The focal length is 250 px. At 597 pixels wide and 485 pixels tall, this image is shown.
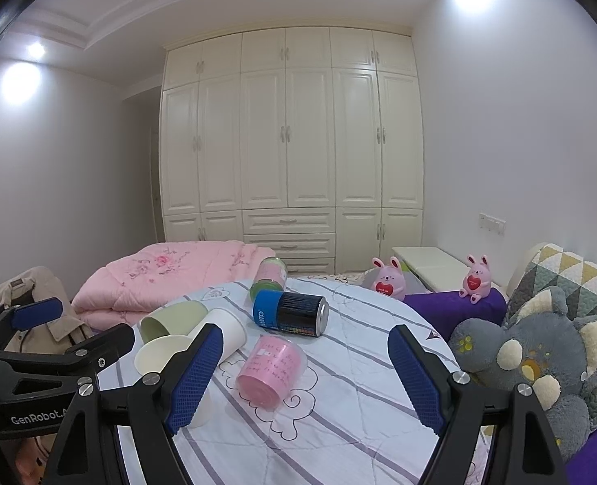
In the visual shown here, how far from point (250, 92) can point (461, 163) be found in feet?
5.675

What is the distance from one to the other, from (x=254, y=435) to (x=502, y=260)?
1.352 meters

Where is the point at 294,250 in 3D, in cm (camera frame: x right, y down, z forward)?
(-3.3, 6.9, 214.7)

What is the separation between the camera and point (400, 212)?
2.039 m

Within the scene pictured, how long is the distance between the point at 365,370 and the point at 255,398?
147 millimetres

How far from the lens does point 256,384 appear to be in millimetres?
223

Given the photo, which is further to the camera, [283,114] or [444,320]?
[283,114]

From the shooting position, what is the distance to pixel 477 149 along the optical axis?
1151 mm

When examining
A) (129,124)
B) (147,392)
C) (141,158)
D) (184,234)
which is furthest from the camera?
(141,158)

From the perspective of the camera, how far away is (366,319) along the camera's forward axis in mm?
411

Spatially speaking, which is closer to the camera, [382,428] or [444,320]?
[382,428]

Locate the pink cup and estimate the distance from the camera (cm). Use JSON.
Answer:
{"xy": [272, 370], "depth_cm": 23.4}

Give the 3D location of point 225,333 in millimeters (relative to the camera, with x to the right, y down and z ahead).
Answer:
(-95, 116, 302)

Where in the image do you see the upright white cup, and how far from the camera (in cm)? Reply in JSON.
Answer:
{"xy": [162, 354], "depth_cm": 22.1}

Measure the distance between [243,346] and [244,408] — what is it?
0.122 metres

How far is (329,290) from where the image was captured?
21.07 inches

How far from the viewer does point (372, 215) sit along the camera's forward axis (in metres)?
2.059

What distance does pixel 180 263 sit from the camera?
1.224 metres

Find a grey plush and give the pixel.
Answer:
(545,358)

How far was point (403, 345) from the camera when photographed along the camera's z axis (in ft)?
0.296
